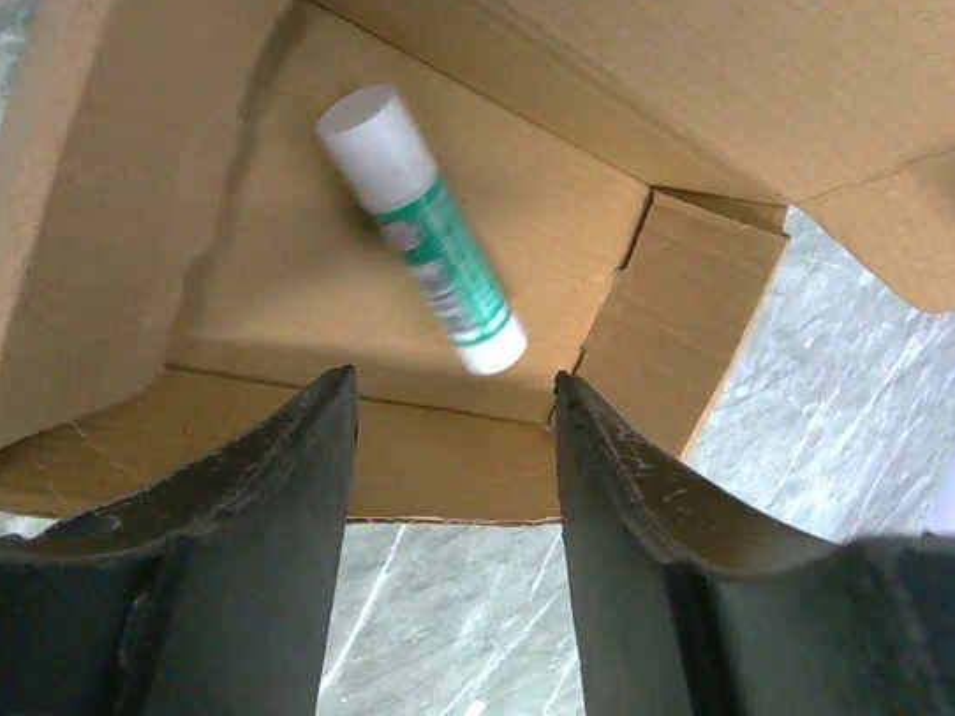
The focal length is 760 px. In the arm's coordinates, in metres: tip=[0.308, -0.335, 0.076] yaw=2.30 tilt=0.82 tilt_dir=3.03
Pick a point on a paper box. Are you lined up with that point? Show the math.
Paper box: at (96, 187)
Spot straight below the gripper: (317, 296)
Offset right in the picture ≈ -0.055 m
Offset up in the picture ≈ 0.045 m
Picture right, in the arm's axes = (cos(yaw), sin(yaw)) = (cos(2.30), sin(2.30)) = (-0.666, 0.746)
Picture up, in the arm's axes = (-sin(yaw), cos(yaw)) = (-0.746, -0.666)
Move = offset right × picture right + offset up × picture up = -0.055 × (-0.666, 0.746) + 0.045 × (-0.746, -0.666) = (0.003, -0.071) m
Goal = tip + move = (0.308, -0.335) + (0.003, -0.071) = (0.311, -0.406) m
Length of the move = √(0.003² + (-0.071)²) = 0.071 m
Lined up (within 0.02 m)? 0.071 ≥ 0.02, so no
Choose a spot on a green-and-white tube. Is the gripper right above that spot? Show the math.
Green-and-white tube: at (421, 231)
Spot straight below the gripper: (317, 296)
Offset right in the picture ≈ 0.018 m
Offset up in the picture ≈ 0.019 m
Picture right, in the arm's axes = (cos(yaw), sin(yaw)) = (cos(2.30), sin(2.30)) = (-0.666, 0.746)
Picture up, in the arm's axes = (-sin(yaw), cos(yaw)) = (-0.746, -0.666)
Move = offset right × picture right + offset up × picture up = 0.018 × (-0.666, 0.746) + 0.019 × (-0.746, -0.666) = (-0.026, 0.001) m
Goal = tip + move = (0.308, -0.335) + (-0.026, 0.001) = (0.282, -0.334) m
Length of the move = √((-0.026)² + 0.001²) = 0.026 m
Lined up (within 0.02 m)? 0.026 ≥ 0.02, so no
